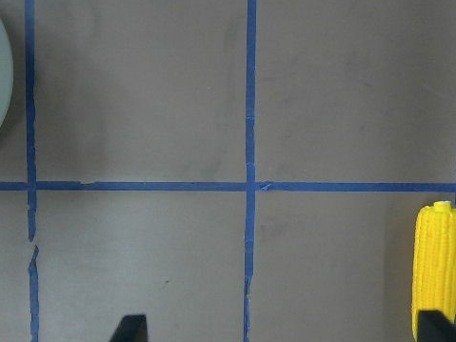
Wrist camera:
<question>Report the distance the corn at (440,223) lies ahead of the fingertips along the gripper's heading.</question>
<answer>298 mm</answer>
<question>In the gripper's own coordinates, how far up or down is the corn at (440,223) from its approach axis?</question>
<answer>35 mm down</answer>
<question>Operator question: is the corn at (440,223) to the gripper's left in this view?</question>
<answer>No</answer>
